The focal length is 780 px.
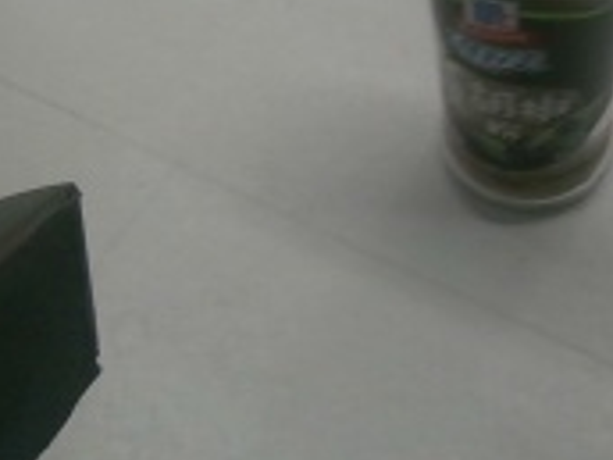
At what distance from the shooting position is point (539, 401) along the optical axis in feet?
0.52

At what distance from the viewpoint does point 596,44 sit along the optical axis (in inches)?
5.09

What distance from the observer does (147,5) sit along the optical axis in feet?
0.79

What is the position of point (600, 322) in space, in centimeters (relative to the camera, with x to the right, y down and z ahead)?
(6.3, 2.0, 16.3)

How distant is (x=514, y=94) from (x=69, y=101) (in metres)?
0.14

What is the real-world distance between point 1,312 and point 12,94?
17.5 centimetres

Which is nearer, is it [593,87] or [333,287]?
[593,87]

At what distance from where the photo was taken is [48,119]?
0.743 feet

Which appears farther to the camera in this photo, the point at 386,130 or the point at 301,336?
the point at 386,130

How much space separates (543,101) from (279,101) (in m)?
0.09

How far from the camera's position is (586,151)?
161mm

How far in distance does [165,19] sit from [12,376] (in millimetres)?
177

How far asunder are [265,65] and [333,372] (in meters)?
0.09

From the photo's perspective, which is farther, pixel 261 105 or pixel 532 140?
pixel 261 105

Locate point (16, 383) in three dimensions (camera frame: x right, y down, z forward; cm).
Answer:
(-2.7, 1.4, 7.9)

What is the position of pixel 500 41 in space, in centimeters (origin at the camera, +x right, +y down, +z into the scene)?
(3.3, -3.2, 12.8)

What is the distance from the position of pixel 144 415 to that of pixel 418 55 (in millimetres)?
114

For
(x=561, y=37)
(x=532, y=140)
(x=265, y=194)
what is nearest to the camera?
(x=561, y=37)

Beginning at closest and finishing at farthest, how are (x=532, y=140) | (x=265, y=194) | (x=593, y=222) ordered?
1. (x=532, y=140)
2. (x=593, y=222)
3. (x=265, y=194)

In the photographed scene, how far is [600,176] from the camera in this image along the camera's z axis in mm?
174

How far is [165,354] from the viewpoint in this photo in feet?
0.60

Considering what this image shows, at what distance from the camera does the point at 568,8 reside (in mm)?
119

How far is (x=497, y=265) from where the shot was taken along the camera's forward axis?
6.86 inches
